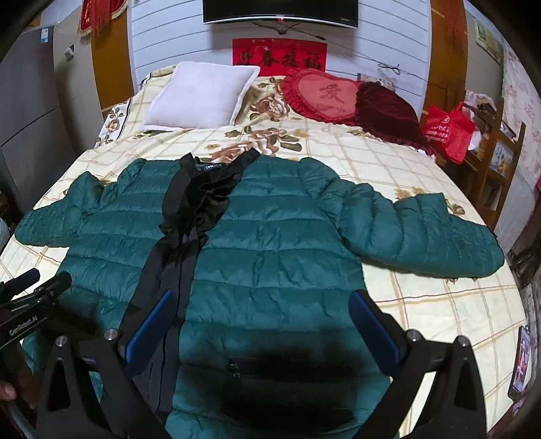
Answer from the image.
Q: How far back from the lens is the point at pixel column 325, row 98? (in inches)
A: 31.8 inches
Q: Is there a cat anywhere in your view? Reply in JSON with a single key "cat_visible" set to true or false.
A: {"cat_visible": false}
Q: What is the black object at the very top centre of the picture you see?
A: the lower part of a screen
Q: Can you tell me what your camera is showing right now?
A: A dark green puffer jacket is spread out on a bed with a patterned cover, with a white pillow and red cushions behind it and black gripper parts at the bottom of the view.
